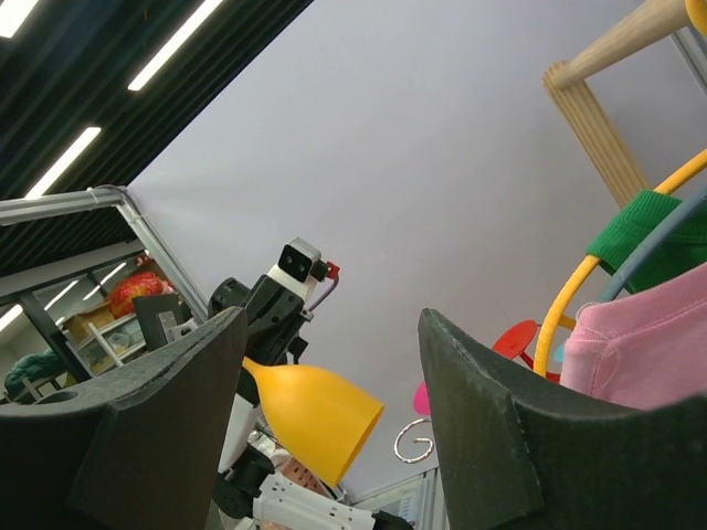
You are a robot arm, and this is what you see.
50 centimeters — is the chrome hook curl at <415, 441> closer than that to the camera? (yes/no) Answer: No
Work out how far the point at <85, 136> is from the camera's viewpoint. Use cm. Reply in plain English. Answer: Somewhere near 284.9 centimeters.
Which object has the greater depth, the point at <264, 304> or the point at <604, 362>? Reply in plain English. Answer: The point at <264, 304> lies farther out.
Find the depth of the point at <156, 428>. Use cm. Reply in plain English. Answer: 8.1 centimeters, roughly.
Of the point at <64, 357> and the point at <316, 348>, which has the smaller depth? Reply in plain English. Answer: The point at <316, 348> is nearer the lens.
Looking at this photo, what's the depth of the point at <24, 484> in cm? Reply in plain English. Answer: About 5.3 centimeters from the camera.
